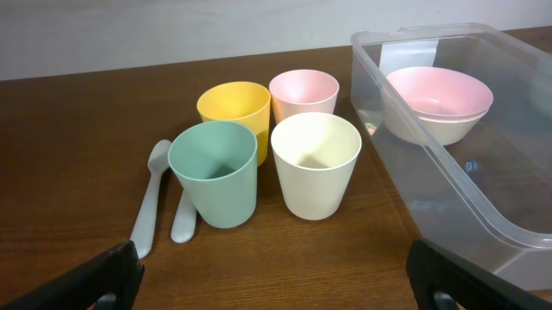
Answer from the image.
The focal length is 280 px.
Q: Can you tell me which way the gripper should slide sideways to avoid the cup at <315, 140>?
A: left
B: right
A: A
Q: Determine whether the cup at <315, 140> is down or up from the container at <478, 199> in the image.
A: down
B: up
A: B
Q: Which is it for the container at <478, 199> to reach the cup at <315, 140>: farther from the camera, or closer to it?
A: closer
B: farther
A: B
